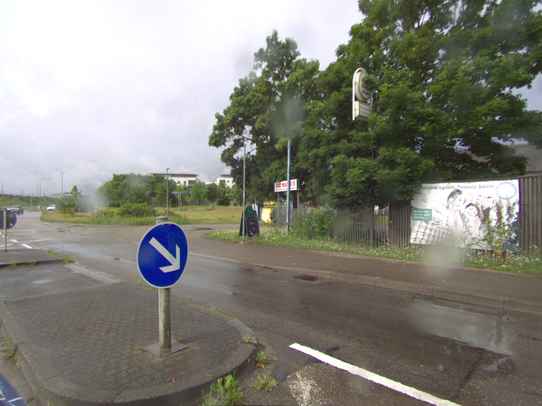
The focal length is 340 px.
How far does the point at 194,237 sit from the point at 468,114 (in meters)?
11.6

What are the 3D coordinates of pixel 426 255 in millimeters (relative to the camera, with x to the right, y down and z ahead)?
(3809, 1243, 8477)

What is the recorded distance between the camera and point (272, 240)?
1203 centimetres

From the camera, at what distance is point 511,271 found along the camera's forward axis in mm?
6868

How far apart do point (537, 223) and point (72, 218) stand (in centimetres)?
4334

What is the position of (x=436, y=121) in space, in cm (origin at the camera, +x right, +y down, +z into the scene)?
(441, -213, 926)

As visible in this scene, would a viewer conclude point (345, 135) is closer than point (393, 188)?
No

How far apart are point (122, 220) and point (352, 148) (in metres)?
26.7

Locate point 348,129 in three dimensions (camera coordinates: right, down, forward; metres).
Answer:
(2.46, -2.28, 10.90)

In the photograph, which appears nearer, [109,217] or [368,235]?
[368,235]

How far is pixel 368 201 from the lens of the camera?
1016 cm

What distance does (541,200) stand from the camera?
790 cm

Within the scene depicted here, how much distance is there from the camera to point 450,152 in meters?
10.0

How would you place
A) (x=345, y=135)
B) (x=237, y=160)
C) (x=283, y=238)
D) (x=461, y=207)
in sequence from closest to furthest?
(x=461, y=207) < (x=345, y=135) < (x=283, y=238) < (x=237, y=160)

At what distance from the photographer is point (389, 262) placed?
26.9 ft

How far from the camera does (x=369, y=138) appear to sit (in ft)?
32.9

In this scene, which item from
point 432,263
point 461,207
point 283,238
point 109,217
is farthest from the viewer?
point 109,217

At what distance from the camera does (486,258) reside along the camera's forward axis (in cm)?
749

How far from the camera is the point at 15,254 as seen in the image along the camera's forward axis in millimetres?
9630

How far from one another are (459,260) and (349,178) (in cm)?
323

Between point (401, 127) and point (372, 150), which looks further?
point (372, 150)

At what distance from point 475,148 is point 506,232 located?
3521 millimetres

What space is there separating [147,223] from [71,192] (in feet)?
158
